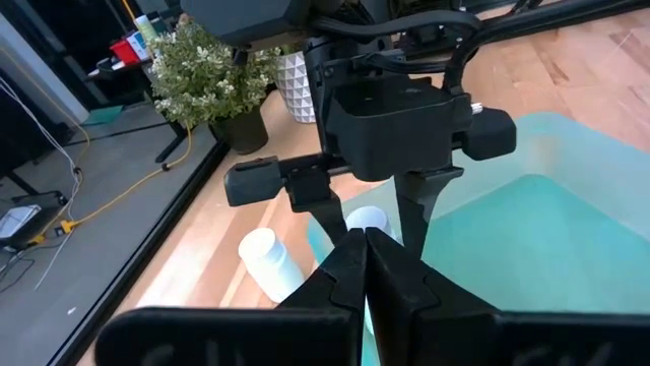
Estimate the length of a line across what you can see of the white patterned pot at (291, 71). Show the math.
Real span ≈ 11.4 cm
Edges: (287, 55), (300, 121)
Apparent span = √((300 - 287)² + (121 - 55)²) = 67 px
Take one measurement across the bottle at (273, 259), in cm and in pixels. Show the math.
Real span ≈ 3.8 cm
Edges: (252, 277), (286, 250)
Apparent span = √((286 - 252)² + (277 - 250)²) = 43 px
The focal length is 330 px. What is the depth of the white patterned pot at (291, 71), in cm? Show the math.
Distance = focal length · real span / apparent span = 330 · 11.4 / 67 = 56.1 cm
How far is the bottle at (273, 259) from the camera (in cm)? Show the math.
Distance = focal length · real span / apparent span = 330 · 3.8 / 43 = 29.2 cm
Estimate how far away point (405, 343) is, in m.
0.065
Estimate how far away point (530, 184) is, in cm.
32.8
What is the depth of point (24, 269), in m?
2.118
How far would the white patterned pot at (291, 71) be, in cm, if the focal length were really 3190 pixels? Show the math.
Distance = focal length · real span / apparent span = 3190 · 11.4 / 67 = 542.8 cm
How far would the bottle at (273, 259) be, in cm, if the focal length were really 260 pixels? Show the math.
Distance = focal length · real span / apparent span = 260 · 3.8 / 43 = 23.0 cm
